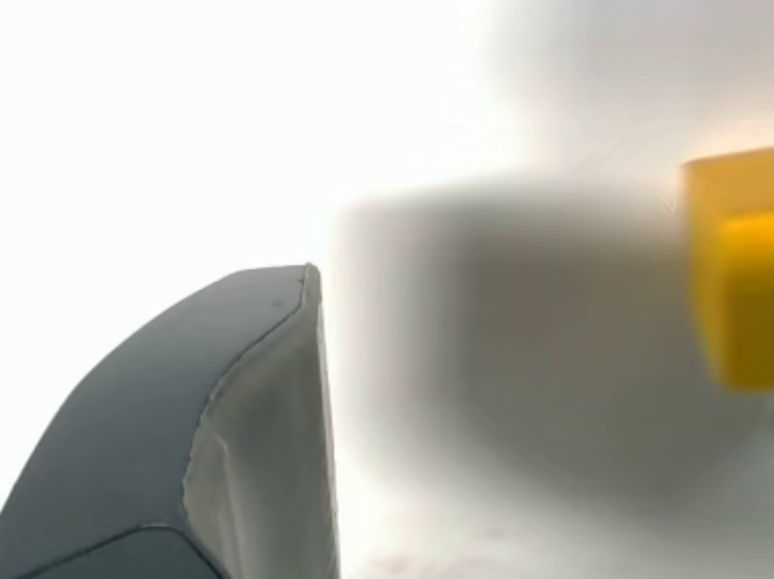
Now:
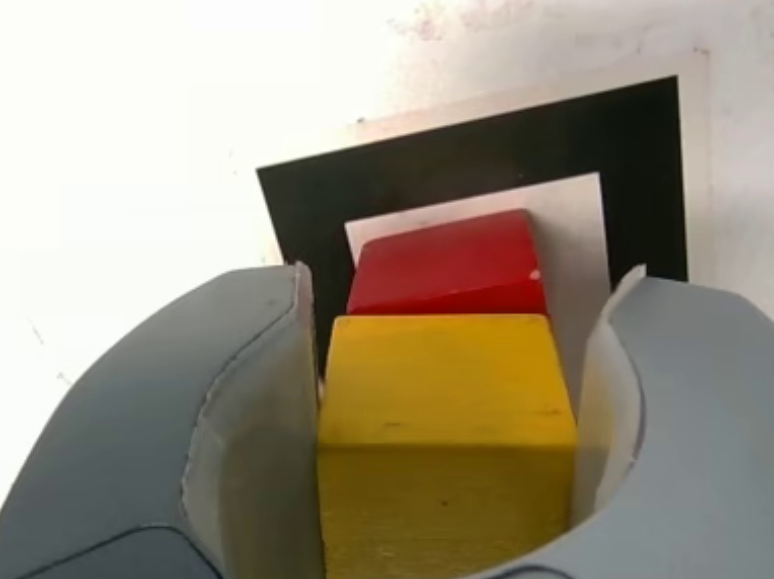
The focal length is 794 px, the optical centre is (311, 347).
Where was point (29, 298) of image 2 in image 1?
out of view
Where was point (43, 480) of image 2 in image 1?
on the gripper
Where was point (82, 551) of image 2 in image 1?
on the gripper
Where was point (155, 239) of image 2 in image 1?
out of view
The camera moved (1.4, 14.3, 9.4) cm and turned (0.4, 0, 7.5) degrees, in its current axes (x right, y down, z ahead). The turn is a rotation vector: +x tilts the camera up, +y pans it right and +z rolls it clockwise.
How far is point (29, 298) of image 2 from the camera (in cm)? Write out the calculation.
Same point in image 1: out of view, so can't triangulate
Depth ~ 22.4 cm
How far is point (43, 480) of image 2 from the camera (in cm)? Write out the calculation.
Same point in image 1: it moves with the camera, so can't triangulate
Depth ~ 8.1 cm
